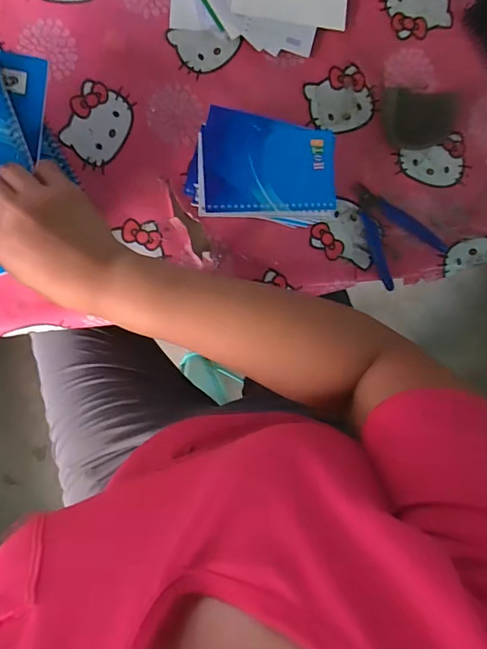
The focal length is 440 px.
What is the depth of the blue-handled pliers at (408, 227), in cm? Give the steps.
Opposite edges: (356, 187), (448, 252)
True size across the line of sight ≈ 12.9 cm
Size in the image = √((448 - 356)² + (252 - 187)²) = 113 px
Distance = focal length × true size / size in the image = 440 × 12.9 / 113 = 50.2 cm
